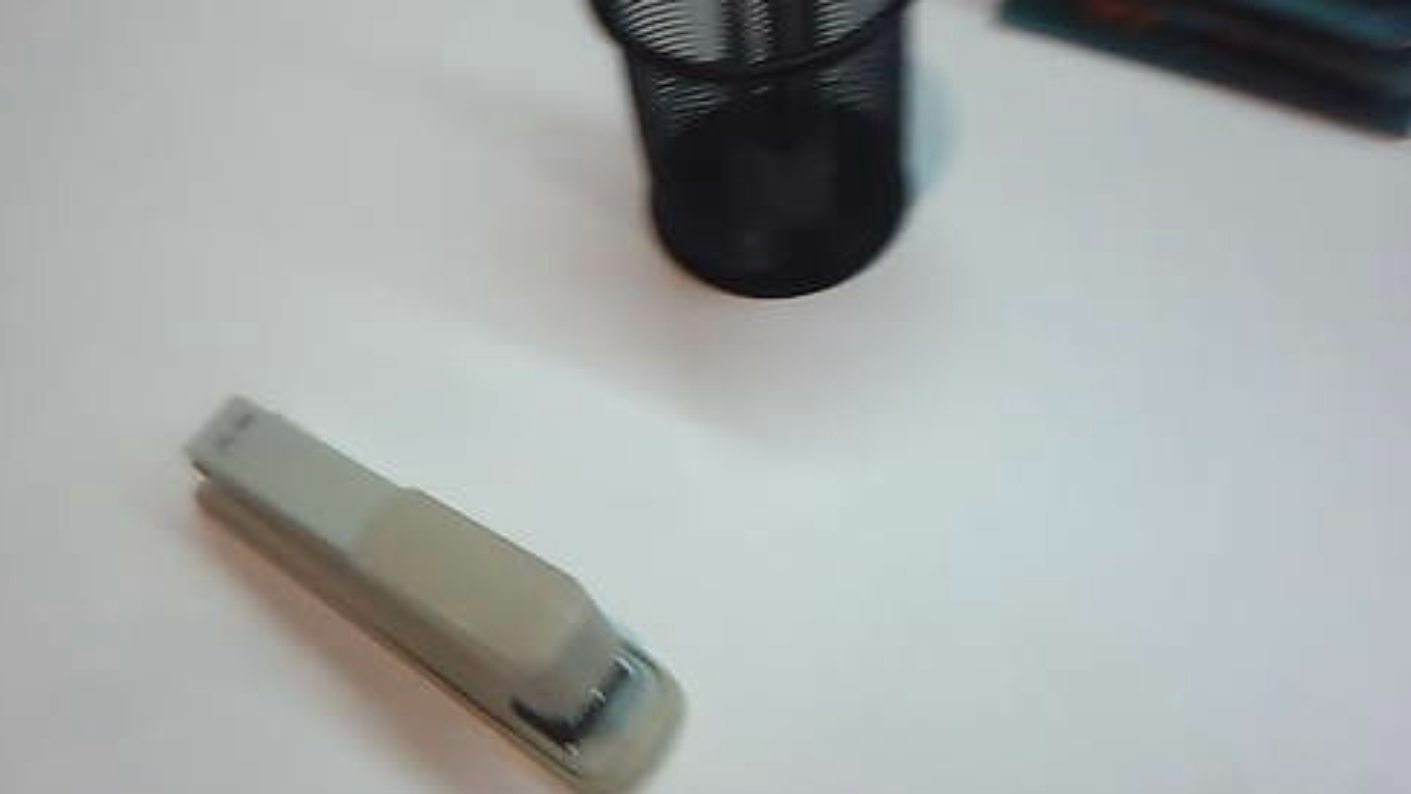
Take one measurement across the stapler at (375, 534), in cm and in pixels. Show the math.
Real size ≈ 16.3 cm
Edge pixels: (214, 411), (668, 757)
Size in the image = √((668 - 214)² + (757 - 411)²) = 571 px
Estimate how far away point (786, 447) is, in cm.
37.1
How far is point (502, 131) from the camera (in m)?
0.462
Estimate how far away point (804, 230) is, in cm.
38.0
